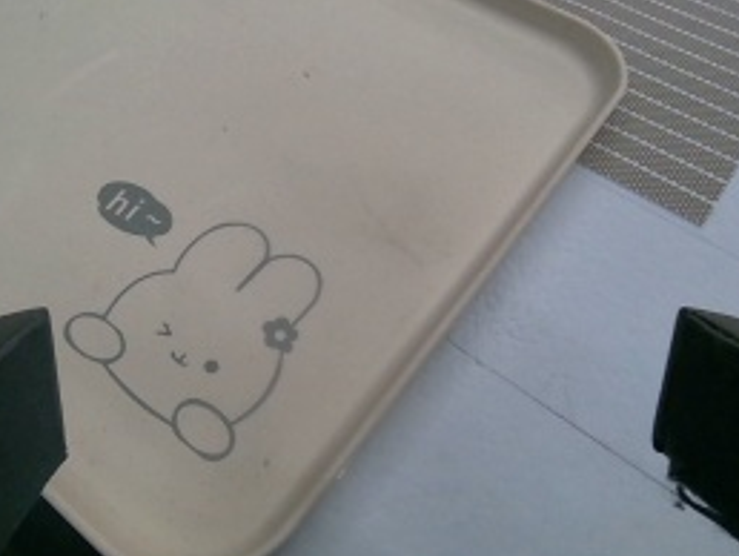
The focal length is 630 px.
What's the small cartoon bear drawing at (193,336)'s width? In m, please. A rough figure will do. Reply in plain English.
From the image, the width of the small cartoon bear drawing at (193,336) is estimated at 0.07 metres.

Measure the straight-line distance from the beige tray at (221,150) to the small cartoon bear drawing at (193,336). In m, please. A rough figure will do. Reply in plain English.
Measured point to point, the beige tray at (221,150) and the small cartoon bear drawing at (193,336) are 0.08 metres apart.

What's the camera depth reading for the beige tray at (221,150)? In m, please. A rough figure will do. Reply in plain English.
Measured from the camera, the beige tray at (221,150) is 0.24 metres away.

